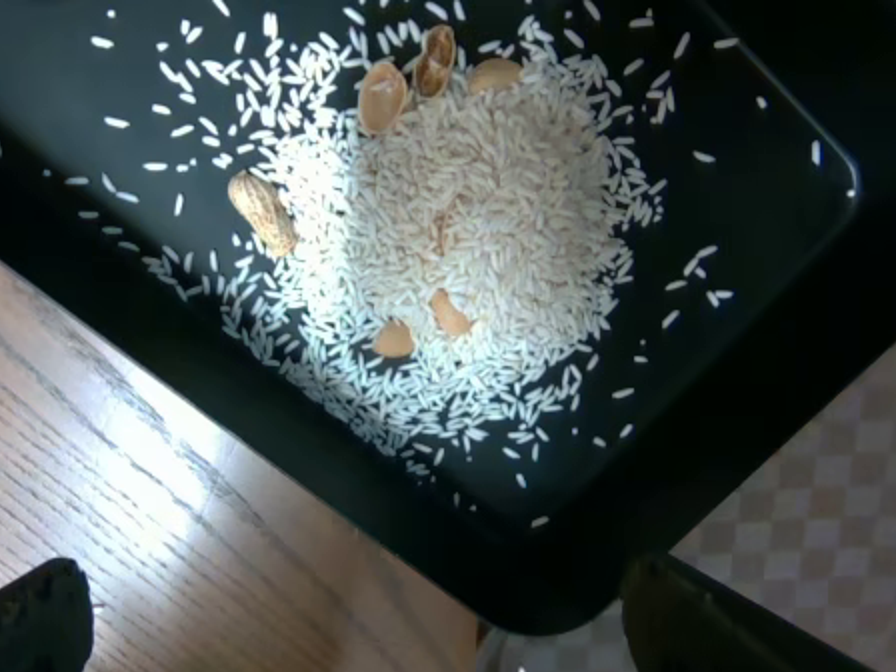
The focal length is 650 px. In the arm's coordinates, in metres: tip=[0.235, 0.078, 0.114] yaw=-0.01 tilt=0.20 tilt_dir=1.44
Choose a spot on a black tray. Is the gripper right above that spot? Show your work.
Black tray: pixel (839, 263)
Going straight down, the gripper lands at: (342, 367)
Gap right in the image: about 0.155 m
Gap up in the image: about 0.037 m
Image right, in the arm's axes = (cos(yaw), sin(yaw)) = (cos(-0.01), sin(-0.01)) = (1.000, -0.010)
Image up, in the arm's axes = (-sin(yaw), cos(yaw)) = (0.010, 1.000)
Move = gap right * image right + gap up * image up = 0.155 * (1.000, -0.010) + 0.037 * (0.010, 1.000) = (0.155, 0.035) m
New position = tip + move = (0.235, 0.078) + (0.155, 0.035) = (0.390, 0.113) m
Length of the move = sqrt(0.155^2 + 0.035^2) = 0.159 m
Lined up (within 0.02 m)? 0.159 >= 0.02, so no
